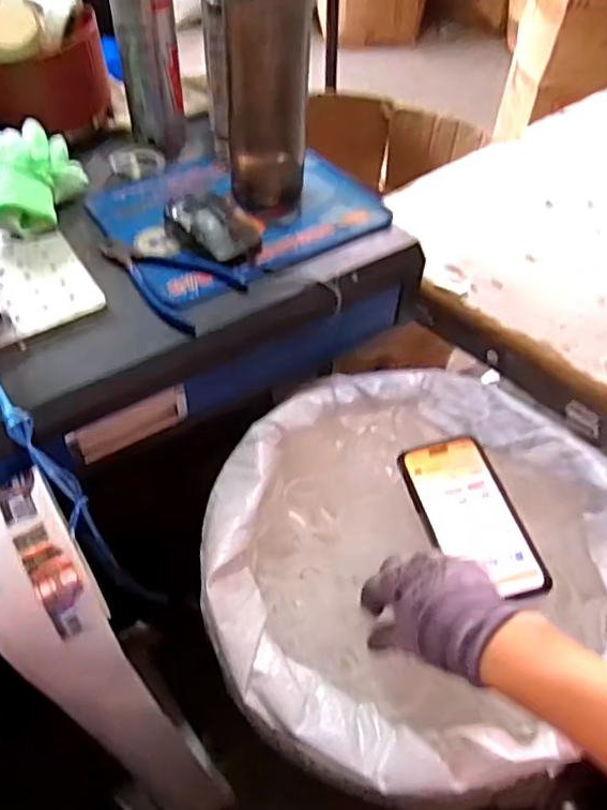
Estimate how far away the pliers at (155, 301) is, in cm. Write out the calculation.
Edges: (104, 243), (196, 334)
True span across the line of sight ~ 11.6 cm
Span in the image = sqrt((196 - 104)**2 + (334 - 243)**2) = 129 px
Focal length ~ 610 px
Distance = focal length * true span / span in the image = 610 * 11.6 / 129 = 54.9 cm
